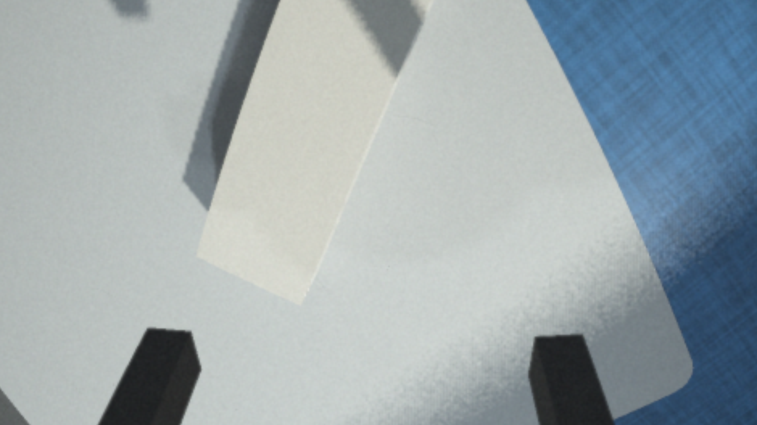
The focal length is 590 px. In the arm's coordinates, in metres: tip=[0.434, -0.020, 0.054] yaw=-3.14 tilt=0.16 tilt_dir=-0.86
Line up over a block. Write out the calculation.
Block: at (313, 111)
Going straight down, the gripper lands at: (402, 210)
Error right in the picture ≈ -0.024 m
Error up in the picture ≈ 0.039 m
Picture right, in the arm's axes = (cos(yaw), sin(yaw)) = (cos(-3.14), sin(-3.14)) = (-1.000, -0.002)
Picture up, in the arm's axes = (-sin(yaw), cos(yaw)) = (0.002, -1.000)
Move = error right × picture right + error up × picture up = -0.024 × (-1.000, -0.002) + 0.039 × (0.002, -1.000) = (0.024, -0.039) m
New position = tip + move = (0.434, -0.020) + (0.024, -0.039) = (0.458, -0.059) m
Length of the move = √(0.024² + (-0.039)²) = 0.046 m
Lined up already (within 0.02 m)? 0.046 ≥ 0.02, so no
